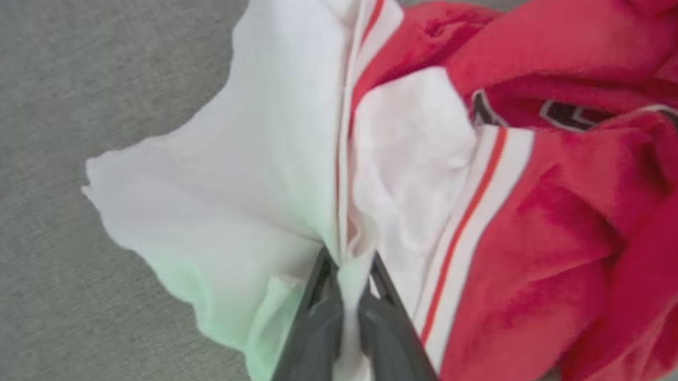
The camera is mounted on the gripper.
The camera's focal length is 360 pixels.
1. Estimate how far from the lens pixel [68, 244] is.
Roughly 16.2 cm from the viewpoint.
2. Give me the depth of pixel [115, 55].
Its depth is about 16.3 cm.
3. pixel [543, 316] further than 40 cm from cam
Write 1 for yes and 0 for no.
0
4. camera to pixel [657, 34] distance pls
I'd estimate 16.8 cm.
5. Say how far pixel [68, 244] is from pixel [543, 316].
22.8 cm
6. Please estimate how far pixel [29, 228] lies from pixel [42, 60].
Approximately 7.7 cm.
